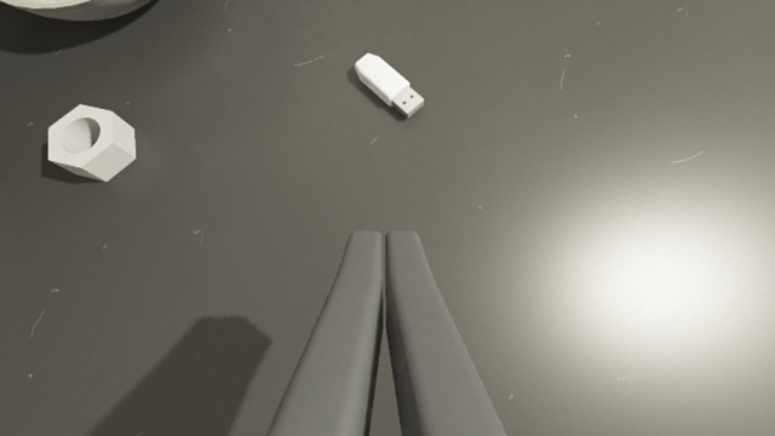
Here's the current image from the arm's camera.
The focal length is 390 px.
Operator: How big is the gap between the gripper tips and the plug in cm?
Robot: 12.6 cm
Operator: how far ahead along the gripper direction is the nut
(in cm)
Robot: 11.8 cm
Operator: What forward distance along the approach axis separates the fingertips from point (182, 96) in cm?
Robot: 14.1 cm
Operator: Identify whether the nut is left or right of the gripper in the image.
Robot: Left
Operator: What is the depth gap between the gripper fingertips and point (722, 248), along the approach direction only in cm?
Robot: 5.7 cm
Operator: How far would the fingers have to move in a straight line to touch point (85, 93) in cm?
Robot: 22.4 cm
Operator: In which direction and by how much should the end effector translate sideways to align with point (182, 96) in cm?
Robot: Left by 11.1 cm
